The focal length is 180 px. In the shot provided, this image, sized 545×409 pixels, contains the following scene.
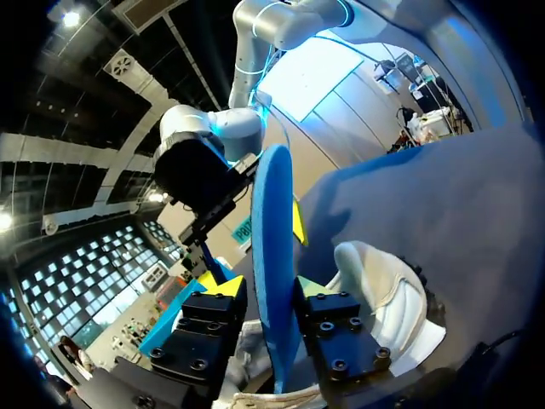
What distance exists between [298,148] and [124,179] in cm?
697.5

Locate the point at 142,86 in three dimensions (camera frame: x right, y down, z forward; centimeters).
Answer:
(-384.6, -366.7, 339.3)

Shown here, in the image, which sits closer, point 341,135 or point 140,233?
point 341,135

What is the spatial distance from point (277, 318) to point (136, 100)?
636.3 centimetres

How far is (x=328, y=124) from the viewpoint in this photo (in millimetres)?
2027

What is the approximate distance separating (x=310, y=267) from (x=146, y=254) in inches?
331.47

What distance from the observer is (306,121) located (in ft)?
6.577

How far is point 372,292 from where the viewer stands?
77mm

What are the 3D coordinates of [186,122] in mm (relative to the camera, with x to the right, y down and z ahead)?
(-136, -139, 242)

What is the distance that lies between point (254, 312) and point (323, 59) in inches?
81.72

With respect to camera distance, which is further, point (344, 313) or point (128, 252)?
point (128, 252)

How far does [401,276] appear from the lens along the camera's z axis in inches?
3.05

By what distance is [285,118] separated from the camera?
6.516 ft

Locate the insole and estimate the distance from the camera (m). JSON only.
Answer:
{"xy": [270, 255], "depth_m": 0.091}

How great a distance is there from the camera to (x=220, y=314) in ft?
0.232

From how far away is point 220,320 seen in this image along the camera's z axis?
0.231ft

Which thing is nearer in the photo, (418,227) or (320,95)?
(418,227)

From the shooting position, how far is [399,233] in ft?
0.694
